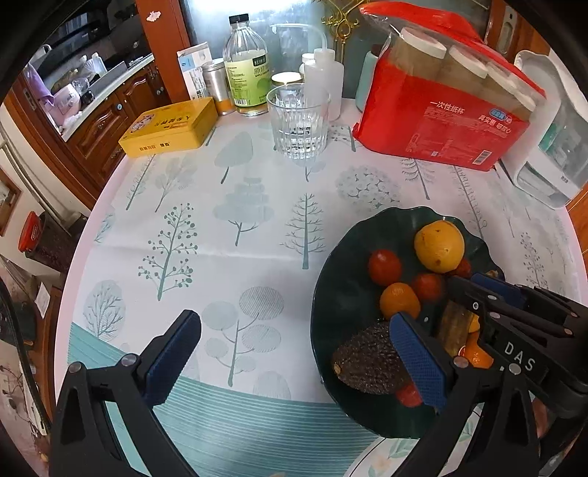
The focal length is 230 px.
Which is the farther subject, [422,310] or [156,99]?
[156,99]

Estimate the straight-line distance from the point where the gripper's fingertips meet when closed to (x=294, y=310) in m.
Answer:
0.084

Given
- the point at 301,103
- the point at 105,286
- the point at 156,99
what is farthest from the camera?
the point at 156,99

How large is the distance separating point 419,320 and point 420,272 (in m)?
0.052

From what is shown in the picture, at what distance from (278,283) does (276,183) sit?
0.129 metres

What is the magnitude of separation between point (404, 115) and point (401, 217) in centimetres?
13.1

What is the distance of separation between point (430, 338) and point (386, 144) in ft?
0.926

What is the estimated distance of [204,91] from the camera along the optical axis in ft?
1.089

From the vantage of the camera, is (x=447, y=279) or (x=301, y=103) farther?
(x=301, y=103)

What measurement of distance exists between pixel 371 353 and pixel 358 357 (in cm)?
1.0

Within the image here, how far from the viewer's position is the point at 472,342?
0.151m

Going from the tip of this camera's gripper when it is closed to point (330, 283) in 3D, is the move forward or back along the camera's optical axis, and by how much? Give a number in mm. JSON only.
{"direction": "forward", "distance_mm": 68}

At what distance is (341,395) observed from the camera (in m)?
0.153

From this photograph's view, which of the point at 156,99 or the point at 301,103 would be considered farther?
the point at 156,99

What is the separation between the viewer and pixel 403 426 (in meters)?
0.137

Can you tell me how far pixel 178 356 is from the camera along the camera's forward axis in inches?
3.22

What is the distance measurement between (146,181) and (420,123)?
415mm

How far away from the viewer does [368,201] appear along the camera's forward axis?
262mm

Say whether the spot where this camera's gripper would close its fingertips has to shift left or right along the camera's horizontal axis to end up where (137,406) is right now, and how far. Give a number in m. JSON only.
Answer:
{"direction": "left", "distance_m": 0.046}

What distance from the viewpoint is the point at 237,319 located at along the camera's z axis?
0.209 meters

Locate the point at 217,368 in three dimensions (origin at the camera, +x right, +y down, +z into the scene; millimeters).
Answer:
(-73, 116, 188)

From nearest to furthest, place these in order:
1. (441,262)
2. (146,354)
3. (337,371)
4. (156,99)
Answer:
(146,354)
(337,371)
(441,262)
(156,99)

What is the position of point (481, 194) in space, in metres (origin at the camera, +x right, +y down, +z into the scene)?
(0.309, -0.088, 0.264)

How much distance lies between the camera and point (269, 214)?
0.259 m

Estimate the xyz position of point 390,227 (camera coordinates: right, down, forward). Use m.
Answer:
(0.103, -0.023, 0.223)

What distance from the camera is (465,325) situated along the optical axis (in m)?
0.150

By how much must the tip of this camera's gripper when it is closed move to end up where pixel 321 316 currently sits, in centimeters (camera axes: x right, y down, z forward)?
(2.4, 2.3, 5.3)
